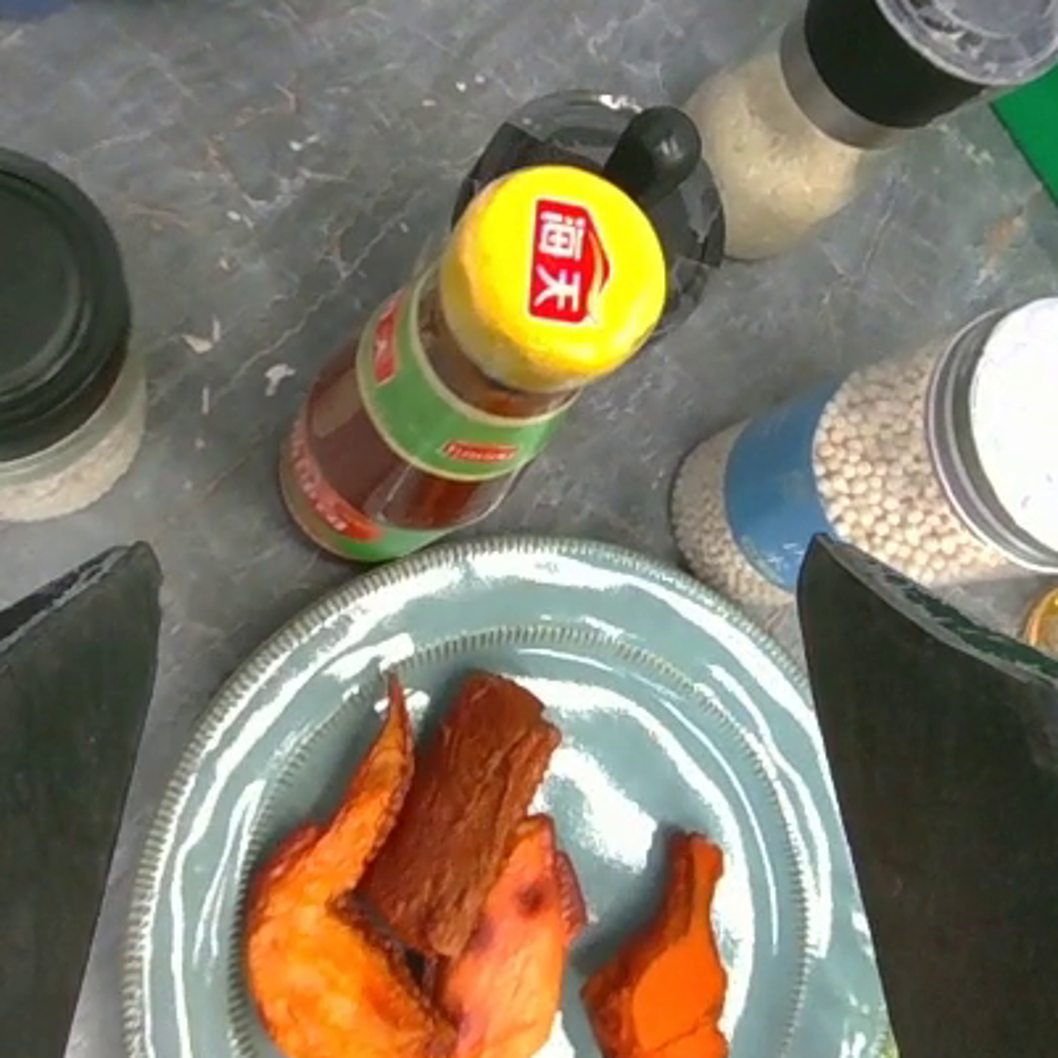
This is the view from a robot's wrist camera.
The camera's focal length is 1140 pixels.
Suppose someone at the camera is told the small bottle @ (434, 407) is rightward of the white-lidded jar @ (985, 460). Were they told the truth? No
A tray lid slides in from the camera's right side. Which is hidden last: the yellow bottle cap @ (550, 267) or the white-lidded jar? The yellow bottle cap
